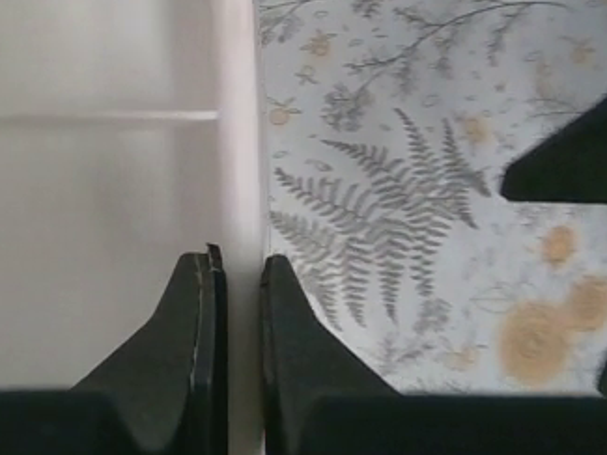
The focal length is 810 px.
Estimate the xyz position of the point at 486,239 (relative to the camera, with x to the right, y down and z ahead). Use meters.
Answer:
(0.098, 0.006, 0.441)

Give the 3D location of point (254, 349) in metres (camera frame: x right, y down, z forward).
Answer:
(-0.007, 0.018, 0.120)

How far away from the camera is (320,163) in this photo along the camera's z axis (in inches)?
16.15

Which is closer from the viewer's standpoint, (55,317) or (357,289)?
(55,317)

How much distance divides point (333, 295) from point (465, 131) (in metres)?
0.113

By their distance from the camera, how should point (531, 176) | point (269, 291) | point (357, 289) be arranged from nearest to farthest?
point (269, 291) < point (531, 176) < point (357, 289)

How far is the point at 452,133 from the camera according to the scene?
16.96 inches

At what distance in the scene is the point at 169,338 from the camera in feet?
0.327

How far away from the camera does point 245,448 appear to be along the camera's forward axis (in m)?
0.124

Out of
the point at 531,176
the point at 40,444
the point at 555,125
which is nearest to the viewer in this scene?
the point at 40,444

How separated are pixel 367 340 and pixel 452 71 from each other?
0.489 ft

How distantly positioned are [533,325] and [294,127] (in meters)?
0.173

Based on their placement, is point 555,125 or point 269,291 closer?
point 269,291

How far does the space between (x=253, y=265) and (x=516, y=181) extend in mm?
173

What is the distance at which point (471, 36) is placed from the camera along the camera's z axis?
1.414 feet

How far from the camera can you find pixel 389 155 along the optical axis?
421 millimetres

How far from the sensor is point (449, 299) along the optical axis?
436mm

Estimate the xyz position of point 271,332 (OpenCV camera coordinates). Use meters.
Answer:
(-0.004, 0.013, 0.103)

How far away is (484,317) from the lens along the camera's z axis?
0.443 m

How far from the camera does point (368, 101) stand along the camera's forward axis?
1.364 ft

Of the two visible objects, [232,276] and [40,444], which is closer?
[40,444]

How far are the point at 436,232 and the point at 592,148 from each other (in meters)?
0.162

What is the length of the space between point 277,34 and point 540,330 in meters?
0.217
